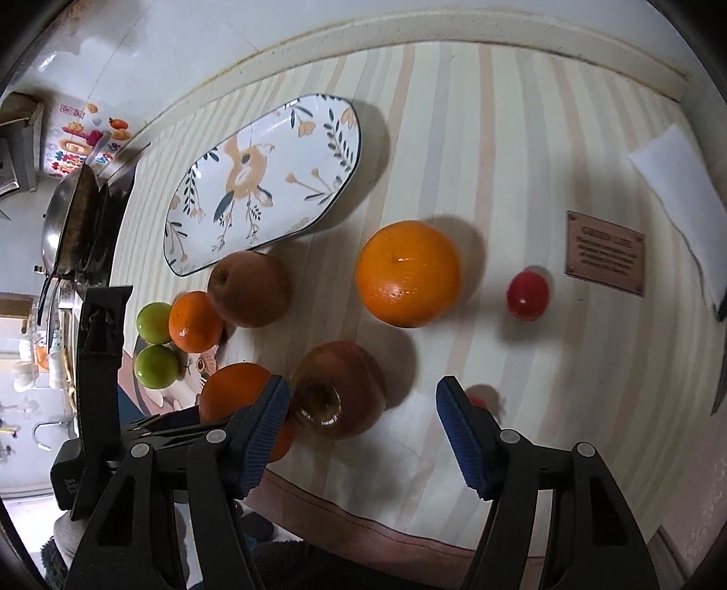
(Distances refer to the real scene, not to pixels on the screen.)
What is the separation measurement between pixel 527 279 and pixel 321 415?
0.476ft

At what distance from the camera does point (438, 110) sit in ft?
0.64

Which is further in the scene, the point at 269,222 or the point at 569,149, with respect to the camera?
the point at 269,222

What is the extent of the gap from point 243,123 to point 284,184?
166mm

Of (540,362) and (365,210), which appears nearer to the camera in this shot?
(540,362)

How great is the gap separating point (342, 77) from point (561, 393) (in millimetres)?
365

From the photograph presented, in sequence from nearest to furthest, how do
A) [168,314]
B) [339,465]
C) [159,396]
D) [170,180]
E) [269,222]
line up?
[339,465] → [269,222] → [168,314] → [159,396] → [170,180]

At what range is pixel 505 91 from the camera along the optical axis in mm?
169

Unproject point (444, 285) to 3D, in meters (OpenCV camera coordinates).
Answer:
(0.045, -0.013, 0.148)

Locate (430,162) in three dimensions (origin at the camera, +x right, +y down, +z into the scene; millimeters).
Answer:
(54, -115, 195)

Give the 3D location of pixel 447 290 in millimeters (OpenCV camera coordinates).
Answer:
(47, -10, 149)

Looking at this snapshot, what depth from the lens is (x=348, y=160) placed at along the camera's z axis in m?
0.20

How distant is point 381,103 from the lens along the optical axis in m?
0.21

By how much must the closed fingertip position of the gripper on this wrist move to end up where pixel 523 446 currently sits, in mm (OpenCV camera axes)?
(46, 4, -65)

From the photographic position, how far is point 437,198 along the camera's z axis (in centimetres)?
19.2

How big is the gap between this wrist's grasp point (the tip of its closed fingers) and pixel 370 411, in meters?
0.04

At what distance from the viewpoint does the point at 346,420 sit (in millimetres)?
148

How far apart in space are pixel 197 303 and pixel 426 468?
0.801 ft

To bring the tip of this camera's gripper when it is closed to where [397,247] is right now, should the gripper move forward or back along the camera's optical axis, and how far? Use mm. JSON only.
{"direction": "forward", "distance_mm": 22}

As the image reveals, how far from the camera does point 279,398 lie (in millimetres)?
105

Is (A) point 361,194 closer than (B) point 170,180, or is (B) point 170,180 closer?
(A) point 361,194

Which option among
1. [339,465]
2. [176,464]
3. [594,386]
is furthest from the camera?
[339,465]

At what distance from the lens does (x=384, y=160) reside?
0.689 ft

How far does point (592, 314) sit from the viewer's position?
5.64 inches

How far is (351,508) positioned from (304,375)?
0.14m

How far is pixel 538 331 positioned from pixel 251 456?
0.18 meters

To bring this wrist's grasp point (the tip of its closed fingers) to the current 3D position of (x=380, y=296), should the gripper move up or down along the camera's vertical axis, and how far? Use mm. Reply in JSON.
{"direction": "up", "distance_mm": 43}
